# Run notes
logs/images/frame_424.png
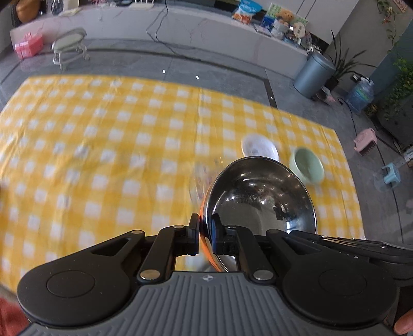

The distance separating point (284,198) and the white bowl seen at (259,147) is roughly 10.7 inches.
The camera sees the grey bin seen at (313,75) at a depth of 50.7 inches.
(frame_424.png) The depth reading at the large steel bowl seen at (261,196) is 7.8 inches.
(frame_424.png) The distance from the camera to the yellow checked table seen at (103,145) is 13.9 inches.
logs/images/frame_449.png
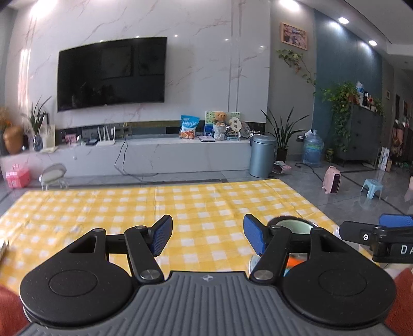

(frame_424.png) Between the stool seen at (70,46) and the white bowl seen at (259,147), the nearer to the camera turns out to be the white bowl.
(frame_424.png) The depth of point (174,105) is 17.6 inches.
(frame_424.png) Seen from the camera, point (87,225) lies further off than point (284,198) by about 3.2 inches.
